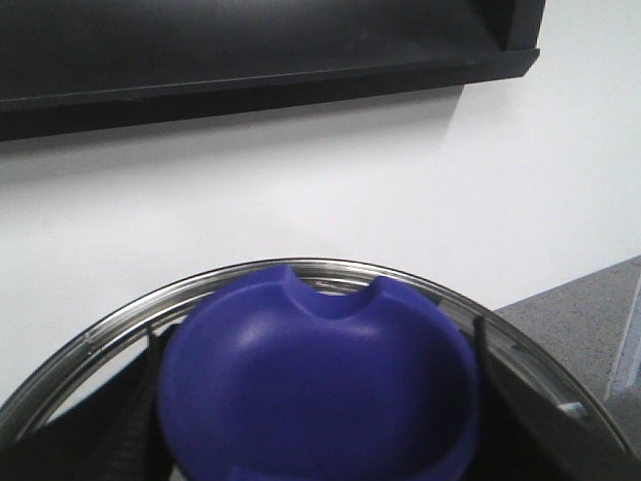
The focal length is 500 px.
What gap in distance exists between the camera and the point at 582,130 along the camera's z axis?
58.3cm

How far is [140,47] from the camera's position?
0.29m

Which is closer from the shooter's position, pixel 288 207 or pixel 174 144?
pixel 174 144

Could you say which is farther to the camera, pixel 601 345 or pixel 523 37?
pixel 601 345

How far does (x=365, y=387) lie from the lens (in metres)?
0.09

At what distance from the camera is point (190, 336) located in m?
0.09

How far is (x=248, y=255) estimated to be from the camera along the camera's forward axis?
44.6 centimetres

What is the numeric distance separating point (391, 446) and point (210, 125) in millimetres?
336

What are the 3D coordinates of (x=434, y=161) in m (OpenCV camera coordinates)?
(0.114, -0.079, 0.502)

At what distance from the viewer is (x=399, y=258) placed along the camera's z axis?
1.744 feet

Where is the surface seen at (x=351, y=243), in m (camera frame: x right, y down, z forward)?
(0.030, 0.003, 0.495)

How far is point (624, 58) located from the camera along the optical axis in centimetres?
56.5

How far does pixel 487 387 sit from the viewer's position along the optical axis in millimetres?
87

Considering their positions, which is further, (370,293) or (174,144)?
(174,144)

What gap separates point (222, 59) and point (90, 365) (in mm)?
220

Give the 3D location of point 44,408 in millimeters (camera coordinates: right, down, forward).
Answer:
(-80, 49, 150)

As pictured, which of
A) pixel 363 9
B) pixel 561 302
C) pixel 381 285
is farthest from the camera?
pixel 561 302

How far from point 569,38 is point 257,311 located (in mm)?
547

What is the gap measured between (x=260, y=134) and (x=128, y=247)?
13.6cm

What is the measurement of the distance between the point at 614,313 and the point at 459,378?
2.063ft

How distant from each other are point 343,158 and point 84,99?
0.23 m

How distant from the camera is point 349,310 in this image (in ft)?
0.32

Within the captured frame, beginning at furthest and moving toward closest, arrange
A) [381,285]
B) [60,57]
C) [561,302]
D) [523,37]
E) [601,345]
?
[561,302]
[601,345]
[523,37]
[60,57]
[381,285]
